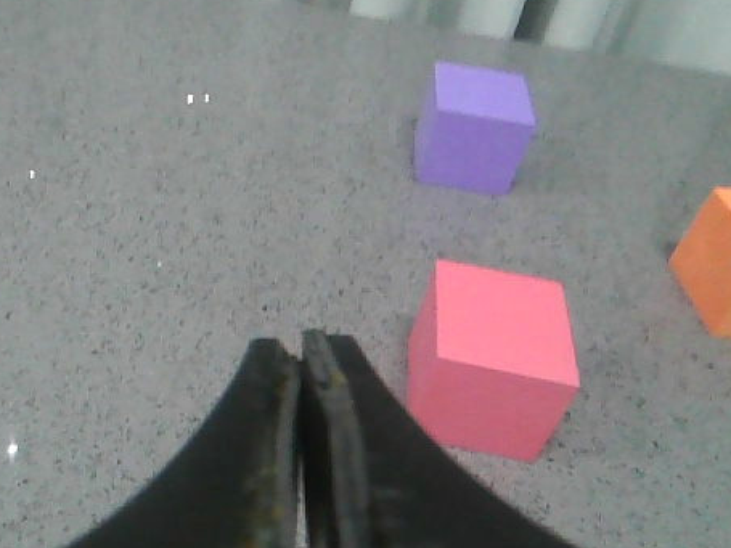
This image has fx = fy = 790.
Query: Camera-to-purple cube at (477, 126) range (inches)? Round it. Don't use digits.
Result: Nineteen inches.
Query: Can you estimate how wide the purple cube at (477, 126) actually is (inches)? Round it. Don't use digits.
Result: Three inches.
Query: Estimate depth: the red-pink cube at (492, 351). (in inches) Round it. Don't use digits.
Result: Thirteen inches.
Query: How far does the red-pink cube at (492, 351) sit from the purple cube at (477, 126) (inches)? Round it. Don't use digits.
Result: Seven inches.
